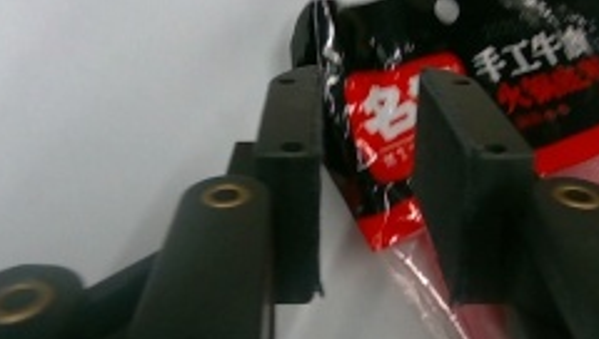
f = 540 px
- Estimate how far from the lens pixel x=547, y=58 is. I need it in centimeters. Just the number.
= 15.9
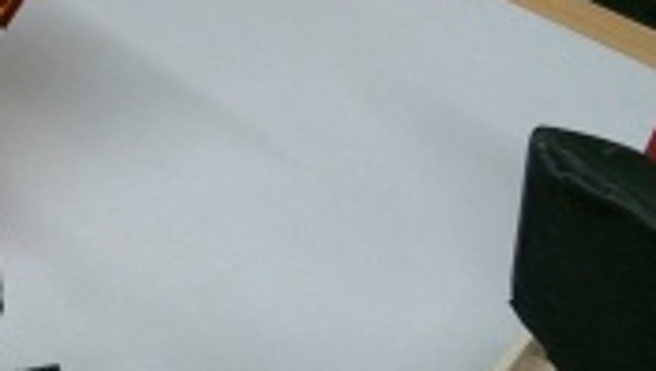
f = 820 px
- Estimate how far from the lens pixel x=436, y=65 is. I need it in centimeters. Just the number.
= 42.0
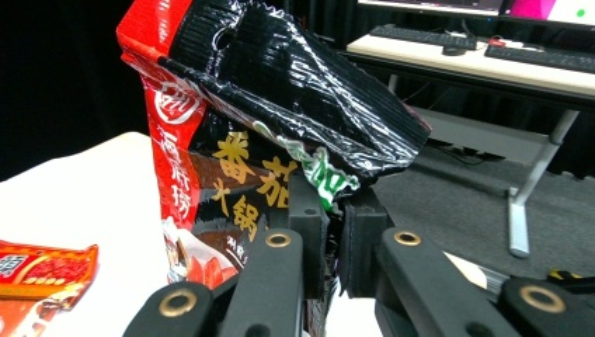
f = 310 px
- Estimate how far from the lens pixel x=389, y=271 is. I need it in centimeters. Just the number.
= 6.7
